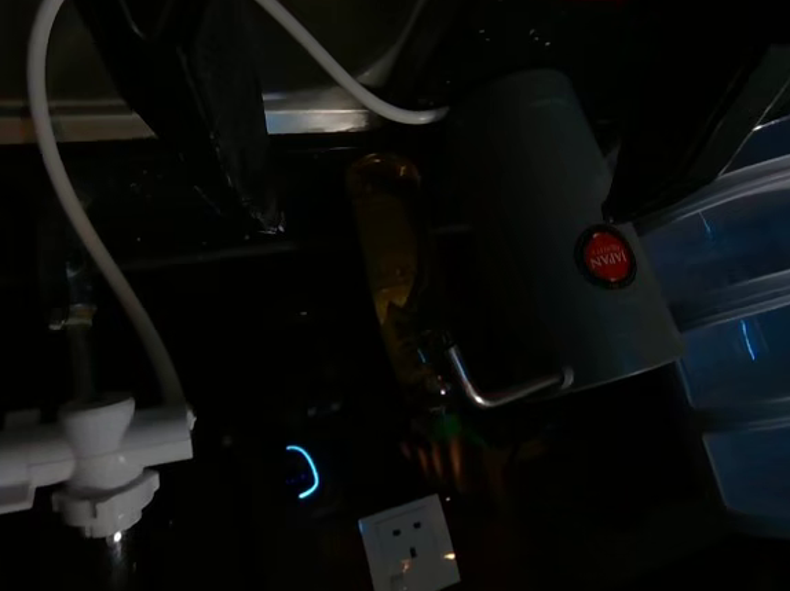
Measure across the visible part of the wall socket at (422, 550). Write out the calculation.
Physical size ≈ 7.8 cm
Edges: (370, 564), (452, 542)
Apparent size = √((452 − 370)² + (564 − 542)²) = 85 px
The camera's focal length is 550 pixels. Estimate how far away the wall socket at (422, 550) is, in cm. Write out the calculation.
Distance = focal length × physical size / apparent size = 550 × 7.8 / 85 = 50.5 cm
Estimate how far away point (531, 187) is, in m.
0.403
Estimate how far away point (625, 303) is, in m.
0.380
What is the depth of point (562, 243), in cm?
39.0
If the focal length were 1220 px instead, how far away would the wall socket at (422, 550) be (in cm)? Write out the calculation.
Distance = focal length × physical size / apparent size = 1220 × 7.8 / 85 = 112.0 cm
